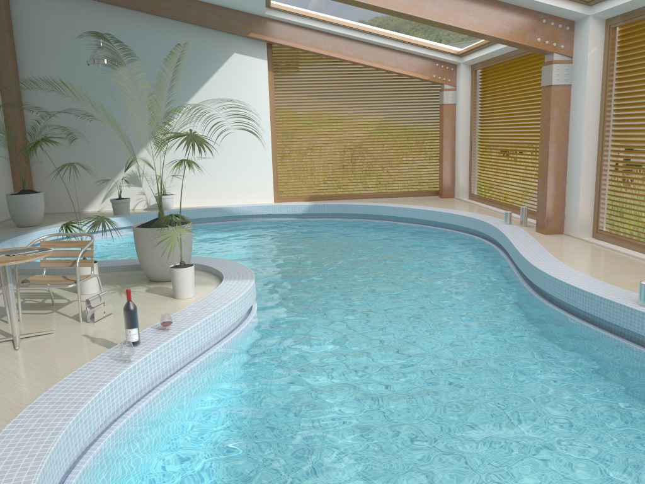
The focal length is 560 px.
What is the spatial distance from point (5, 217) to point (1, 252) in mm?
8333

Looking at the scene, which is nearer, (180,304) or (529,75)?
(180,304)

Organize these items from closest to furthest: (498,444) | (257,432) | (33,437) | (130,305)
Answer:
(33,437), (498,444), (257,432), (130,305)

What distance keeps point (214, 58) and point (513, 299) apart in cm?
913

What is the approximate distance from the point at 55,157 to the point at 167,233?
8748 millimetres

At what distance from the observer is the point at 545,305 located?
5948 millimetres

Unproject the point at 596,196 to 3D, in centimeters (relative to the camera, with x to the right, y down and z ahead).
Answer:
(391, -64, 798)

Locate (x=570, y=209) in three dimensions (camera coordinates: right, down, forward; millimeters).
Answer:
(3667, -480, 8265)

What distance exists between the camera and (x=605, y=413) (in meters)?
3.68

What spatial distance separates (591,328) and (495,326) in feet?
2.83

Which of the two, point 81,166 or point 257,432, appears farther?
point 81,166

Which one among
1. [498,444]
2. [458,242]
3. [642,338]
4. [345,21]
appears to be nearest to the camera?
[498,444]

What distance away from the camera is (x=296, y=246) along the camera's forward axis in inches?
375

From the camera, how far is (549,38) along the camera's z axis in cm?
791

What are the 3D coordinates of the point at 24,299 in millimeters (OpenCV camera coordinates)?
(-3135, 599, 5872)

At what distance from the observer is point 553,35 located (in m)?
7.91

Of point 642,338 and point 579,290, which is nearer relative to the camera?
point 642,338

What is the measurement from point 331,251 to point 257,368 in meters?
4.54

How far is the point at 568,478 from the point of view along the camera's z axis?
302 cm

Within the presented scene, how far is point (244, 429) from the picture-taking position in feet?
11.9

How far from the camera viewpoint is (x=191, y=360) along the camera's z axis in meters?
4.78

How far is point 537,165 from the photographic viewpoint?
1694 centimetres

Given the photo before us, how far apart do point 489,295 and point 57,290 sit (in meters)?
4.83
